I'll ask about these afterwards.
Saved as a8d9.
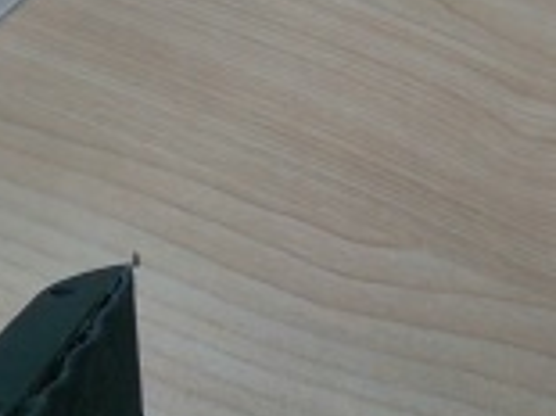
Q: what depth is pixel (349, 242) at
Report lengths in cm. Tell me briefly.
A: Its depth is about 17.6 cm.
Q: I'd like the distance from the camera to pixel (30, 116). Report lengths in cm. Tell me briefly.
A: Looks like 19.9 cm.
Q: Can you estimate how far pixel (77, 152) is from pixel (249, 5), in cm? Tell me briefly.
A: approx 7.2 cm
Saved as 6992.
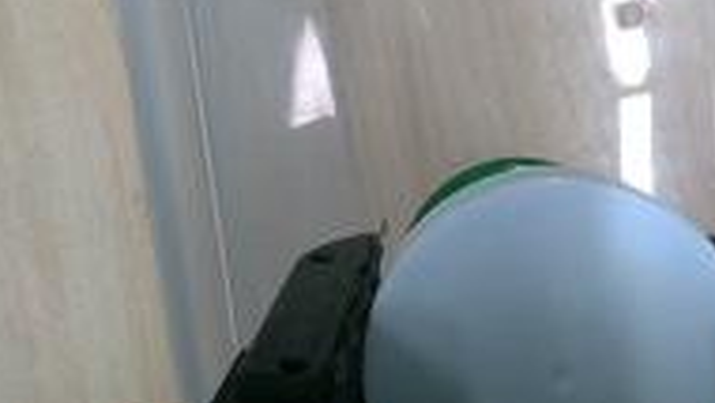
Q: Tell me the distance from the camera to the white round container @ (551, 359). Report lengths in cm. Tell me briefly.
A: Roughly 7.9 cm from the viewpoint.
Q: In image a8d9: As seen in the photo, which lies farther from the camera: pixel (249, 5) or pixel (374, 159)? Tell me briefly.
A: Pixel (249, 5) is more distant.
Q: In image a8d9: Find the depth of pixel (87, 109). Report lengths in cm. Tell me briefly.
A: About 20.1 cm from the camera.
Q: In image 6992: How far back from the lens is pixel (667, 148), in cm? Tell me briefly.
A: About 18.3 cm.
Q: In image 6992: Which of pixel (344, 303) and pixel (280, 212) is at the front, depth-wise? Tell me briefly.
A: Pixel (344, 303) is in front.
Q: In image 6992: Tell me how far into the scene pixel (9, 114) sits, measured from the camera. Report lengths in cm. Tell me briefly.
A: 20.5 cm from the camera.
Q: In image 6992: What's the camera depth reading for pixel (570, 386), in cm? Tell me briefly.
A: 7.9 cm or so.
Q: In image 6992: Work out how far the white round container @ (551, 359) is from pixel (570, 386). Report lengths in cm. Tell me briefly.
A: approx 0.3 cm
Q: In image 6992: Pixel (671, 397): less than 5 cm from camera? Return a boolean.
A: false
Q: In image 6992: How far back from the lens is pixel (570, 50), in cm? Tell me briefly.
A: Depth: 18.4 cm.
